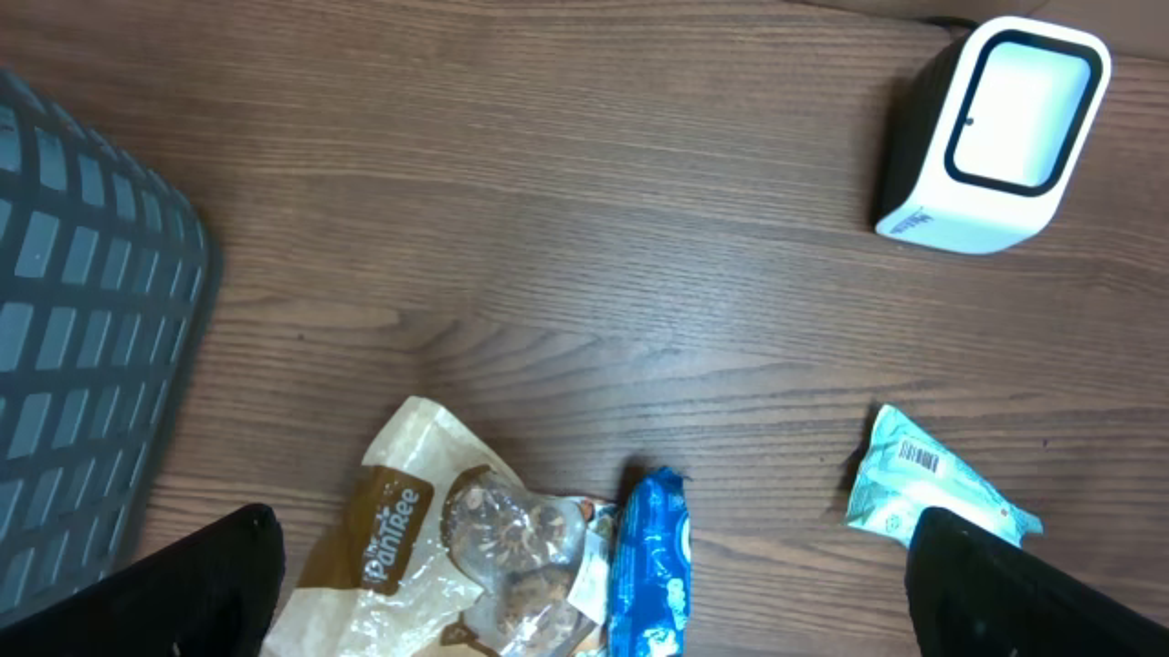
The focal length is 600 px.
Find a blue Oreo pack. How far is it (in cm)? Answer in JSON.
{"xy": [651, 563], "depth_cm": 35.0}
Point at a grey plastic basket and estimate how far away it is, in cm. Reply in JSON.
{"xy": [106, 249], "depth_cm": 26.8}
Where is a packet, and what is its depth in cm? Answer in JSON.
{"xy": [457, 568], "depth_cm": 34.9}
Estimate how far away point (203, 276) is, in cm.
36.6
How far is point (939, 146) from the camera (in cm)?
34.4
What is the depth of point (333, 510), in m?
0.385
